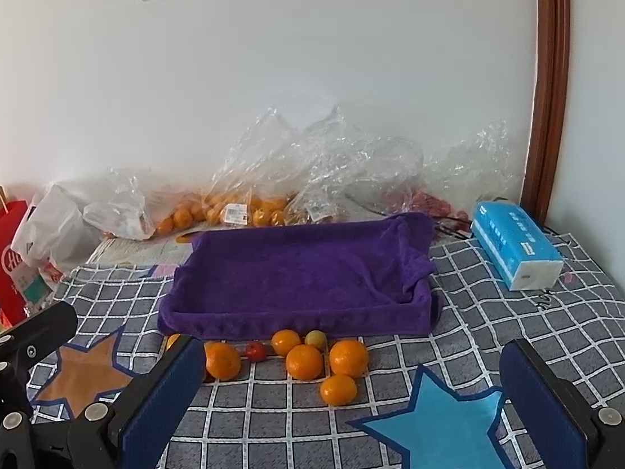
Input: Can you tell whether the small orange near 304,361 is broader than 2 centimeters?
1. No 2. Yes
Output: 2.
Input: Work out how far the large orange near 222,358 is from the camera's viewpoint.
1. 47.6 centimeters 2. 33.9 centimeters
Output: 2.
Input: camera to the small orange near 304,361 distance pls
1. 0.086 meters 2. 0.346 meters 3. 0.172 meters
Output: 2.
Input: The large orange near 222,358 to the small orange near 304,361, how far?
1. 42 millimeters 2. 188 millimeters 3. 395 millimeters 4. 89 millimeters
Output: 4.
